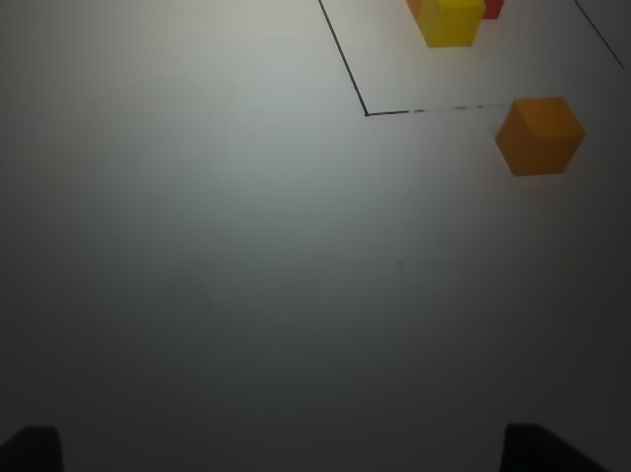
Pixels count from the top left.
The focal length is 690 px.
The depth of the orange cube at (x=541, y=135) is 48.3 centimetres.
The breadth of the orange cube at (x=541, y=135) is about 6.2 centimetres.
